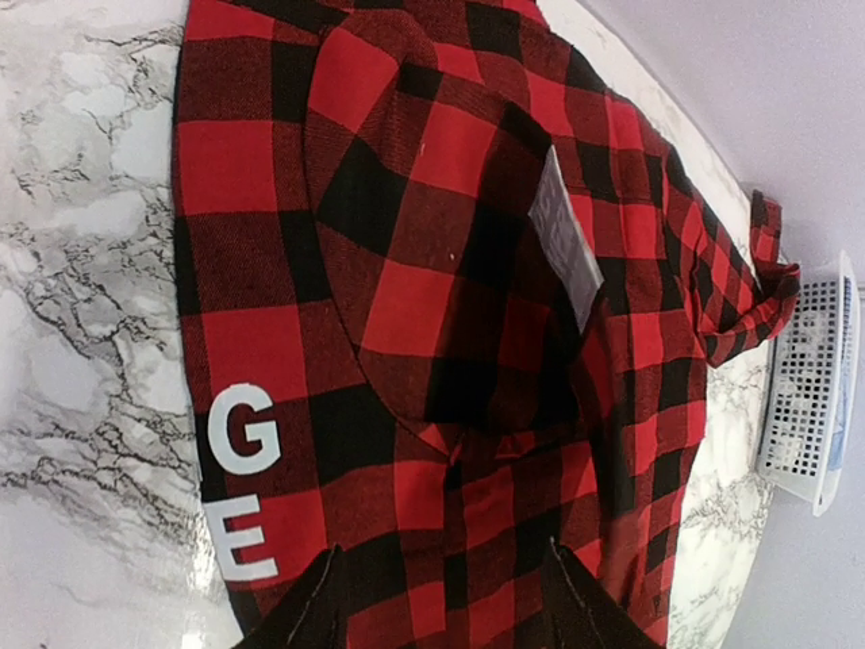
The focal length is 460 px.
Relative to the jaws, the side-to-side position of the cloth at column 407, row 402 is 16 millimetres left.
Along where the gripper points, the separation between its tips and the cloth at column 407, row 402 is 108 millimetres.
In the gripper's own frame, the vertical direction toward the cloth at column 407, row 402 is down.
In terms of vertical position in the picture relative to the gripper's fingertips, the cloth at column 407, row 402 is further up.
